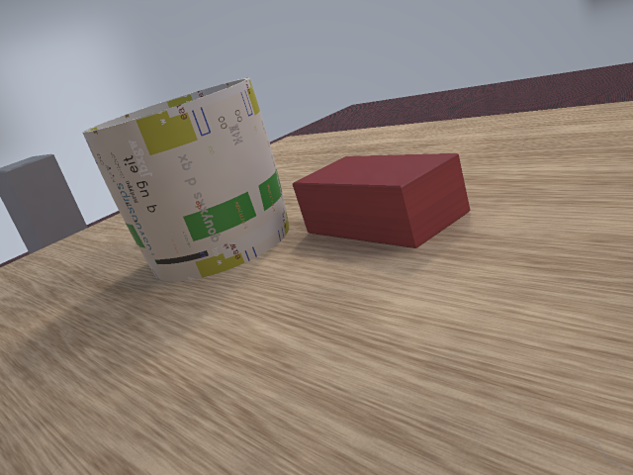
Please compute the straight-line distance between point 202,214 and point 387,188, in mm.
110 millimetres
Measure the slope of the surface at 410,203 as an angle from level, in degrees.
89°
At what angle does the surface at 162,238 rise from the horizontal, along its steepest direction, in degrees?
86°
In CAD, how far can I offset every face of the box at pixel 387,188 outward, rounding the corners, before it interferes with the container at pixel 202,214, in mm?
14 millimetres
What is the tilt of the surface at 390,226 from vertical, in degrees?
0°
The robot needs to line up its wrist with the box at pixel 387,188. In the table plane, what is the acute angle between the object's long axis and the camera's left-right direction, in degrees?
50°
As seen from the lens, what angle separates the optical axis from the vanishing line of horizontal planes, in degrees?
20°
